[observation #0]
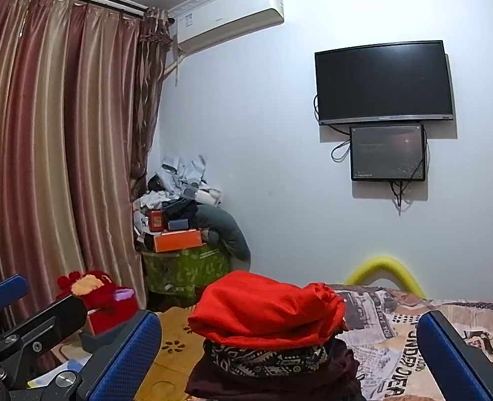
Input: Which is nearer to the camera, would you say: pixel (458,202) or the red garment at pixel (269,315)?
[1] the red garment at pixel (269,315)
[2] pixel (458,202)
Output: 1
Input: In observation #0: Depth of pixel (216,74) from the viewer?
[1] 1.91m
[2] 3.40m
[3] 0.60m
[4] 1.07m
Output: 1
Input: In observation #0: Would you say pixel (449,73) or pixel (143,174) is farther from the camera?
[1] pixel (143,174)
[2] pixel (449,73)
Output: 1
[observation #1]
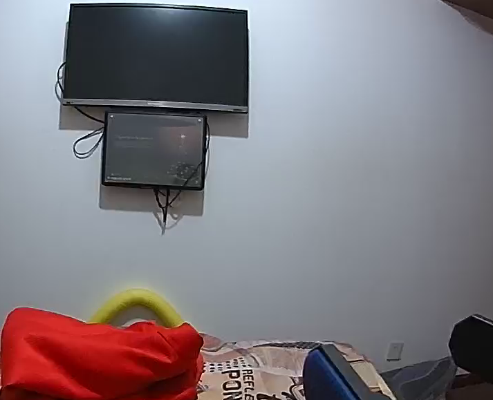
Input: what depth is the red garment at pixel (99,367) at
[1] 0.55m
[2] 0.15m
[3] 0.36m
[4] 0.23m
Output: 3
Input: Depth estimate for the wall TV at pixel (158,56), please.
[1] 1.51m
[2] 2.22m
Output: 1
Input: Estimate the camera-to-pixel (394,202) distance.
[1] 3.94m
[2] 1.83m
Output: 2
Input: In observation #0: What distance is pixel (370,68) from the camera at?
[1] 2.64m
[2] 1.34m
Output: 2
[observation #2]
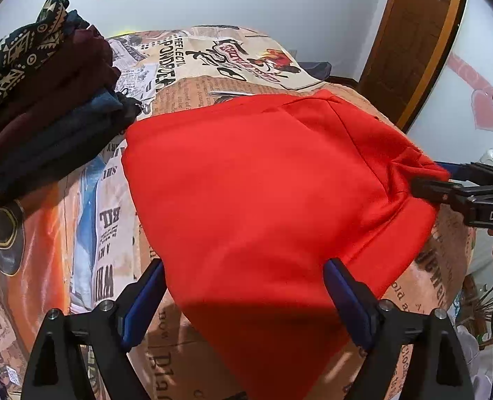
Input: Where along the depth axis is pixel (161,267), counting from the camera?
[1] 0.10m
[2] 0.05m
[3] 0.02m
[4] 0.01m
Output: 1
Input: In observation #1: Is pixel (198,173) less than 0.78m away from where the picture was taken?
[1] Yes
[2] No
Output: 2
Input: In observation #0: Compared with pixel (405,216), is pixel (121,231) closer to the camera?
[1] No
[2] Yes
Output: 1
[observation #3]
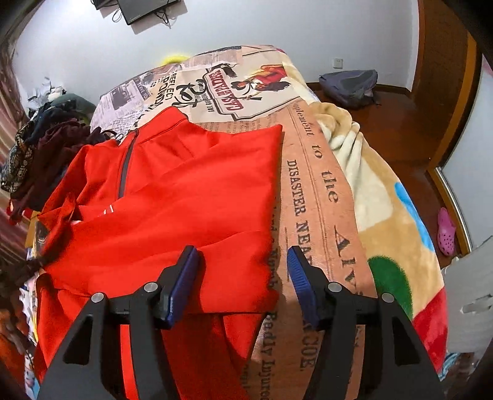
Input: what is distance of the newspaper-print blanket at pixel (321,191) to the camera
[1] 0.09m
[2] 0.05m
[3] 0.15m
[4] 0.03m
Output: 3
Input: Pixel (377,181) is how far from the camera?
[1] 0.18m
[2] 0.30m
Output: 1
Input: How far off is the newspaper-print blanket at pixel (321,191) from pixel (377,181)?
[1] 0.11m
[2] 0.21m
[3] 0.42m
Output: 1
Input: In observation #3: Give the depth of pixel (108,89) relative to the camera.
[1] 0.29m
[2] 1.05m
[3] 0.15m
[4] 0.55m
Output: 2
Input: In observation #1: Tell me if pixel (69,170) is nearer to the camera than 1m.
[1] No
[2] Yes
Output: 1
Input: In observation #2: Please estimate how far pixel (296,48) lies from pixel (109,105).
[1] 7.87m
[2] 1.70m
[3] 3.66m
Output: 2
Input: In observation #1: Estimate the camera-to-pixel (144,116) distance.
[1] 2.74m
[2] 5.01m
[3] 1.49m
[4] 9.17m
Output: 3
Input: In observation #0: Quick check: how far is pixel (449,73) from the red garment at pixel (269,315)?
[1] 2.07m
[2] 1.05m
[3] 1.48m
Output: 3
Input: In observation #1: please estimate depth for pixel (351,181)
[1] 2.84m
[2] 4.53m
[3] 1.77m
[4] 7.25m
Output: 3
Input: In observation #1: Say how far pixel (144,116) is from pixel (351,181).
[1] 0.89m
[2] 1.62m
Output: 1
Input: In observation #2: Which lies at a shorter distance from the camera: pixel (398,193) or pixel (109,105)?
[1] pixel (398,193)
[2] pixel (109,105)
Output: 1
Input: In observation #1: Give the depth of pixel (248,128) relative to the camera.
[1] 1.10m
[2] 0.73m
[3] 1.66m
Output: 3
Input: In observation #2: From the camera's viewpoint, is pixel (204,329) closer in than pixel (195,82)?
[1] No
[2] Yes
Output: 2
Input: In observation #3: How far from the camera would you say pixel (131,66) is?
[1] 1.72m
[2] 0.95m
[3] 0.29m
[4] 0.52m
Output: 2
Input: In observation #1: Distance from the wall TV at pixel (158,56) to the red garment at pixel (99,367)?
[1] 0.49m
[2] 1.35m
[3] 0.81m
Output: 2
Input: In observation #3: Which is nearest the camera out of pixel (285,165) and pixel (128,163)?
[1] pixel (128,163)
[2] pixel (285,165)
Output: 2
